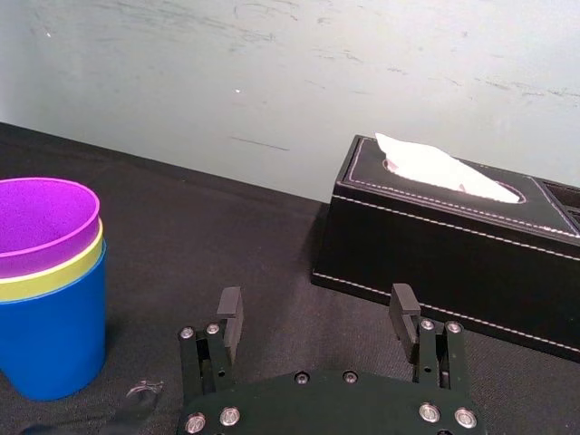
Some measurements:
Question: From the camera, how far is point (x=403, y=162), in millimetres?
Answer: About 284 millimetres.

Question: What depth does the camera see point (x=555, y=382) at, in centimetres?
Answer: I'd say 25.1 centimetres.

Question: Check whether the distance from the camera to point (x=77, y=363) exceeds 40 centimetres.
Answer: No.

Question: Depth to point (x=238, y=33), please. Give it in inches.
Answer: Roughly 23.6 inches.

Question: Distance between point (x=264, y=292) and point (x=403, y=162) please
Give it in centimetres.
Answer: Roughly 15.1 centimetres in a straight line.

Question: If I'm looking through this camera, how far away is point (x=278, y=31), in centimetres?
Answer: Close to 58.2 centimetres.

